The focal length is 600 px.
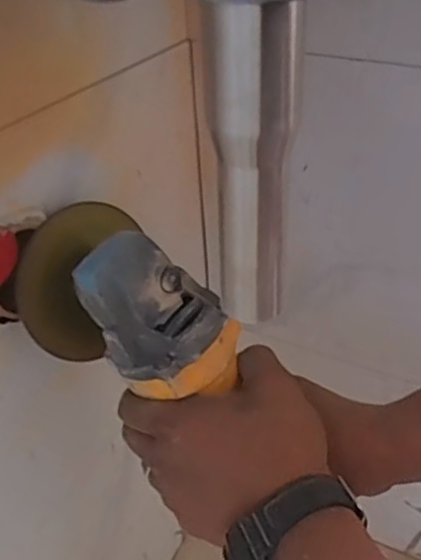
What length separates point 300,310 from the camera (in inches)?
22.93

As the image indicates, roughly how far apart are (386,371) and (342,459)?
0.724 ft

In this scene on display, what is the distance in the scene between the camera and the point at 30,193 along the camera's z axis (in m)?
0.371

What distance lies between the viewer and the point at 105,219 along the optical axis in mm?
402

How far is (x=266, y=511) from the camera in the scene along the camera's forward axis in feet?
1.019

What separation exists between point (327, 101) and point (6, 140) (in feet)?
0.793

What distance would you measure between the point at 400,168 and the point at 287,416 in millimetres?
232

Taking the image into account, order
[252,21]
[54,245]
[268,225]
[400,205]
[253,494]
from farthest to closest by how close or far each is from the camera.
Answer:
[400,205] > [54,245] > [253,494] > [268,225] > [252,21]

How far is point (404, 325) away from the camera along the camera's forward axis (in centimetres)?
53.8

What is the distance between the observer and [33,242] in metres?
0.370

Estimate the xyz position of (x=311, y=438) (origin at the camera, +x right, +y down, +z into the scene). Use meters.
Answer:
(0.056, 0.087, 0.342)

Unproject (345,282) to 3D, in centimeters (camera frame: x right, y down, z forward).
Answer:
(12.2, 0.2, 54.0)

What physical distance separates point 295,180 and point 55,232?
21.8cm

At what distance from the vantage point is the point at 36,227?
369mm

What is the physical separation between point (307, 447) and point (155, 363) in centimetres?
9.6

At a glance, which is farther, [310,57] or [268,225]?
[310,57]

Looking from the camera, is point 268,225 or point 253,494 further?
point 253,494

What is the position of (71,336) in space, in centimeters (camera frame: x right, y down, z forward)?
(-8.6, 3.4, 39.0)

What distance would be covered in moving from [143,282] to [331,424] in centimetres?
14.3

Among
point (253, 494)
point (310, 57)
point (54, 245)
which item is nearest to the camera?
point (253, 494)

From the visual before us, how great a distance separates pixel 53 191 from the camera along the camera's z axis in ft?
1.275

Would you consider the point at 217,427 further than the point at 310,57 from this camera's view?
No

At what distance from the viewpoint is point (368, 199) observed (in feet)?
1.613
